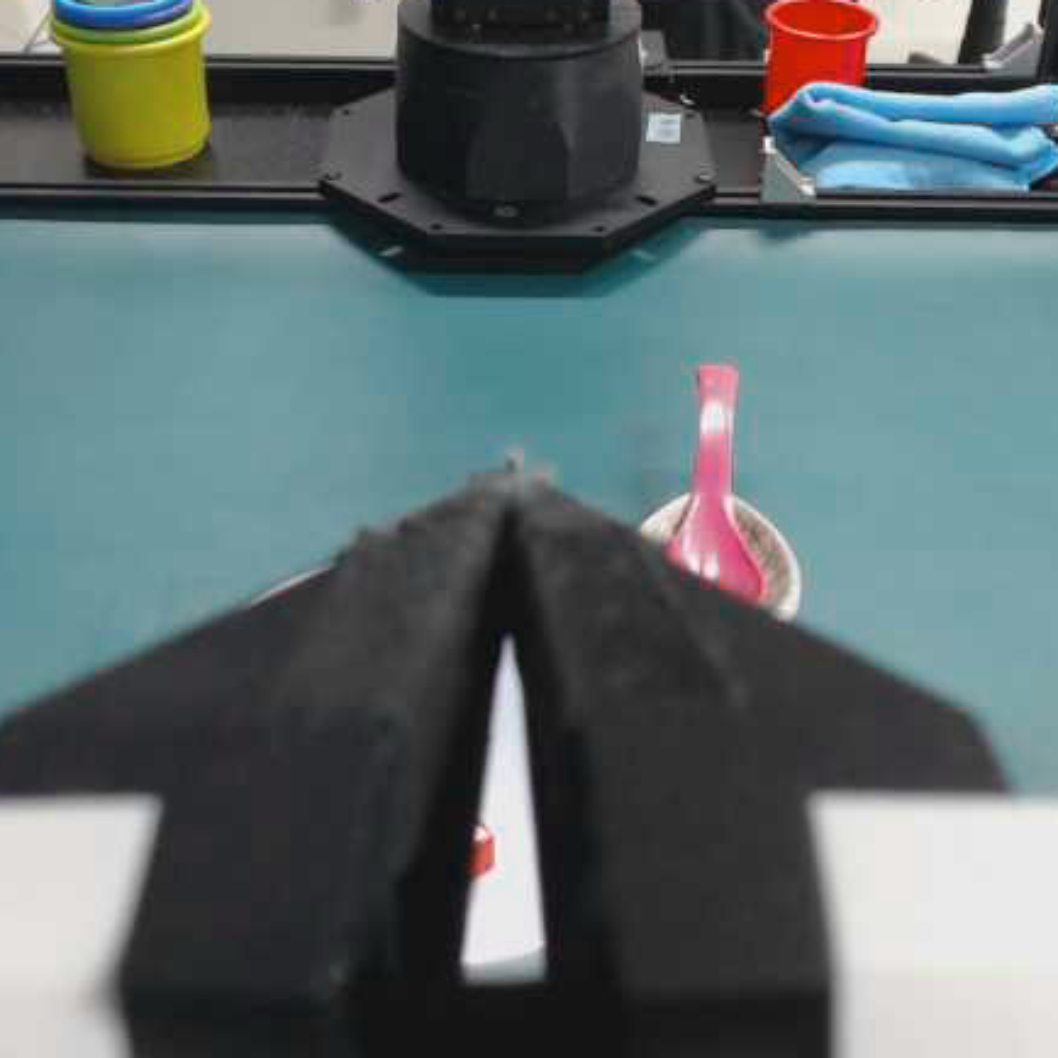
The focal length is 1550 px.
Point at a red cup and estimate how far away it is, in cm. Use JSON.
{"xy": [817, 47], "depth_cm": 89.8}
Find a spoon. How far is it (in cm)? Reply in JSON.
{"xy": [713, 498], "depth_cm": 55.6}
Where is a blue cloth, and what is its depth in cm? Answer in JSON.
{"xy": [920, 130], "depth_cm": 86.2}
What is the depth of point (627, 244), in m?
0.784
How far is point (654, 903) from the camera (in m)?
0.060
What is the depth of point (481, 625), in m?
0.100
